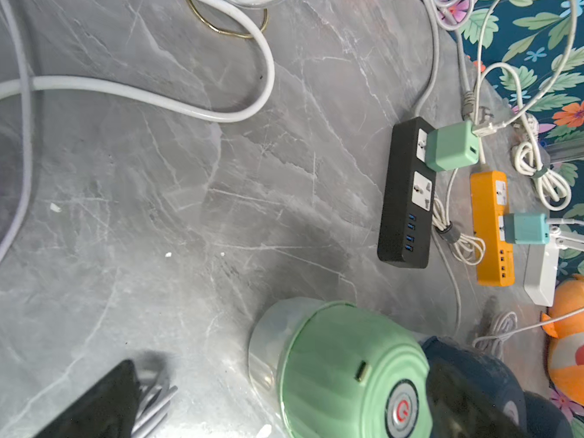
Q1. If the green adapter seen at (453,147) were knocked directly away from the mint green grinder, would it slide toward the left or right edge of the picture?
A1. Right

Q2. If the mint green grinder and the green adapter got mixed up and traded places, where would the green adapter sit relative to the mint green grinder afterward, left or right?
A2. Left

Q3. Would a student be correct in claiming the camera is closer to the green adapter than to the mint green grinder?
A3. No

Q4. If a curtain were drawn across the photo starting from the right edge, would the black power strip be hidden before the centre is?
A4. Yes

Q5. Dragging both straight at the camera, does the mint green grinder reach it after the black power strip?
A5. No

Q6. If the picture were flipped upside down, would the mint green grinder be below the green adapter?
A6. No

